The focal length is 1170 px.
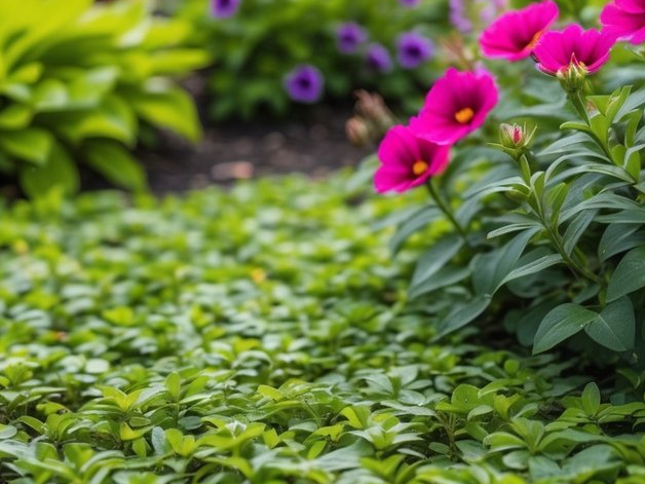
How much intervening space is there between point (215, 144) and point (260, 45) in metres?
0.48

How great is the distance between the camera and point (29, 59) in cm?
408

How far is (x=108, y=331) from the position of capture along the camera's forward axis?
9.22 ft

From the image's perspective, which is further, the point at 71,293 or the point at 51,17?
the point at 51,17

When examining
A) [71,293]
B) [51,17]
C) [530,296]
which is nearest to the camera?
[530,296]

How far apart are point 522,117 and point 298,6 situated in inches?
81.2

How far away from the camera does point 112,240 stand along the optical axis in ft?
11.6

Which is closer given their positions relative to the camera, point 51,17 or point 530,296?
point 530,296

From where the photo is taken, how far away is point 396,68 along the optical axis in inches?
185

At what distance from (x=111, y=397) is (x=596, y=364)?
1.01 meters

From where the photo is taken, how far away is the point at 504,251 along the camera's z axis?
2319mm

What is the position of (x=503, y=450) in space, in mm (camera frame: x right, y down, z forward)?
(319, 366, 2078)

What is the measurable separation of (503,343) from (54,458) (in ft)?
3.56

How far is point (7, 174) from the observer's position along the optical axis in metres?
4.11

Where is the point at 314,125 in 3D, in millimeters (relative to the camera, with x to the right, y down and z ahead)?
(-31, -472, 4745)

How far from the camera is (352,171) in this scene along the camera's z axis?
4.12 meters

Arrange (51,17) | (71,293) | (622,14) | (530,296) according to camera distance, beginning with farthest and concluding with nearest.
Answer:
(51,17), (71,293), (530,296), (622,14)

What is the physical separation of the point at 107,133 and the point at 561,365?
2.14 m

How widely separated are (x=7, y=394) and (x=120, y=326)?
19.6 inches

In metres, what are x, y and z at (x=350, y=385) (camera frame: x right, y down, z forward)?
(0.06, 0.29, 2.41)

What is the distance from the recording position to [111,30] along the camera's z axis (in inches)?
165

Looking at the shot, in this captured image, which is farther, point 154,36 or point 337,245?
point 154,36

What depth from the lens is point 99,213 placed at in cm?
375
